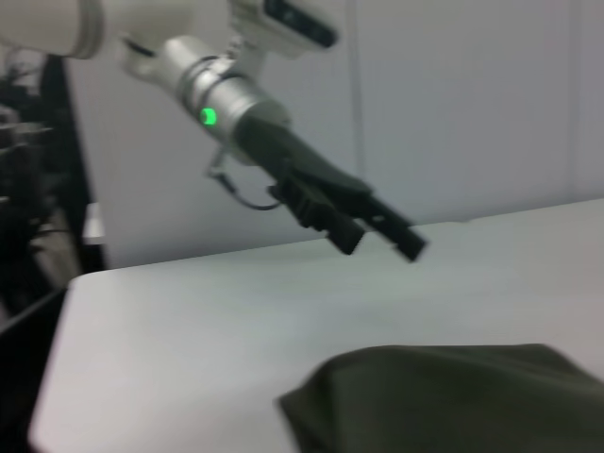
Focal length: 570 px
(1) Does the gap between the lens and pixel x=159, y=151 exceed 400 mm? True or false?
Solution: true
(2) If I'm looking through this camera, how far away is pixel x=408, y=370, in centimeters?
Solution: 47.9
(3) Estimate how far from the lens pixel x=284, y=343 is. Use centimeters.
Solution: 55.6
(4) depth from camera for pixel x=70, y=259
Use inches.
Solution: 77.9
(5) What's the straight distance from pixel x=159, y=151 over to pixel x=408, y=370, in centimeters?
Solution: 50.4
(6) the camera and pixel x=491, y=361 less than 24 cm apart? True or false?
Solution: false
